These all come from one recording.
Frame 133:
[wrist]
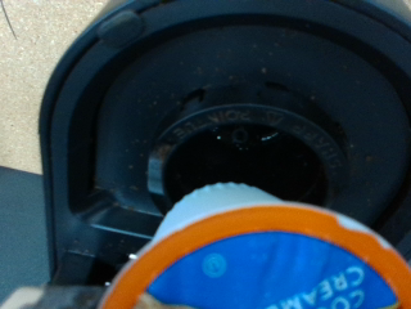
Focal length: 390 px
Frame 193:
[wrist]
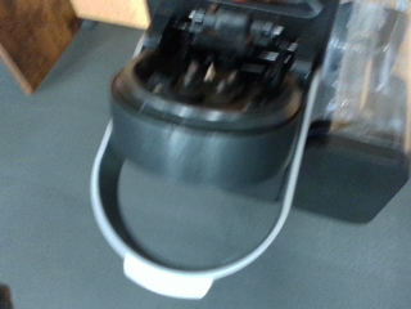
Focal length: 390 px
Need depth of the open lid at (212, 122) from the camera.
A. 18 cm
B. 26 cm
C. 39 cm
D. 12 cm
A

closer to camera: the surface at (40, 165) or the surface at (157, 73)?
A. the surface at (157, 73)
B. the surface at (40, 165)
A

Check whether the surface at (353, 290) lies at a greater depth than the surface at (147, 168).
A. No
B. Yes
B

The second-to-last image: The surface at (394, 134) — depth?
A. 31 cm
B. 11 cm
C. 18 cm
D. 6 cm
B

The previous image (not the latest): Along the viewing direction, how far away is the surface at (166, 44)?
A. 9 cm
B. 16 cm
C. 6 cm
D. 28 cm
A

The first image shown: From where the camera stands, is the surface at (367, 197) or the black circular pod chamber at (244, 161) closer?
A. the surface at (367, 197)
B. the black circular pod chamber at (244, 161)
A

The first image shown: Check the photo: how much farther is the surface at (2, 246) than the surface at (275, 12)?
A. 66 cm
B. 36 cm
B

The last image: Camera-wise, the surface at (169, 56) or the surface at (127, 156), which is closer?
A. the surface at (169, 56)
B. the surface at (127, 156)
B

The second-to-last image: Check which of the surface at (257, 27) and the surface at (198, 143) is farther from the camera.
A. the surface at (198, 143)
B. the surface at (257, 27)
A

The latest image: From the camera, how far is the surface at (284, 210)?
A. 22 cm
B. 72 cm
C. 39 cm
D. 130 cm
A

